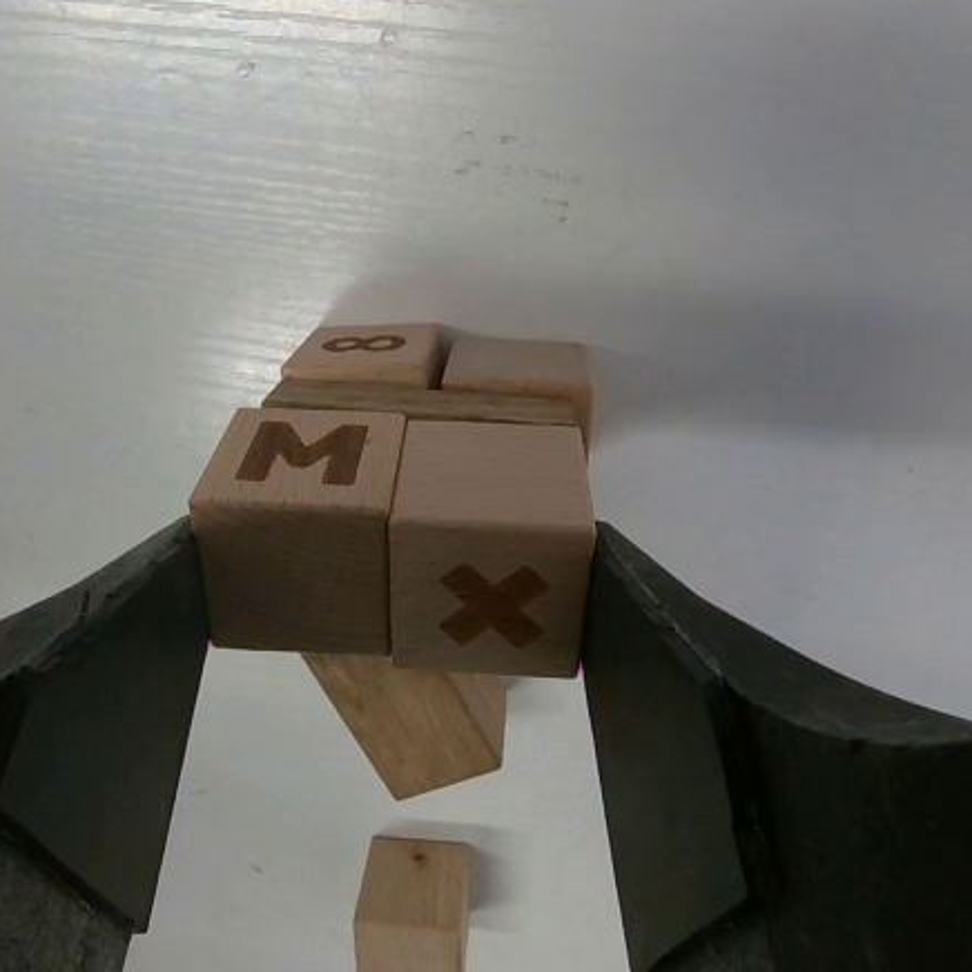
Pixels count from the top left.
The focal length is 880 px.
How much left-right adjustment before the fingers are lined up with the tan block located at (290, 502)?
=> left by 0.015 meters
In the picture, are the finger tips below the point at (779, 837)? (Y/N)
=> N
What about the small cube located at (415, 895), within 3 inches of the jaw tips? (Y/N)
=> N
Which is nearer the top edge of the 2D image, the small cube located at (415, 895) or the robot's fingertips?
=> the robot's fingertips
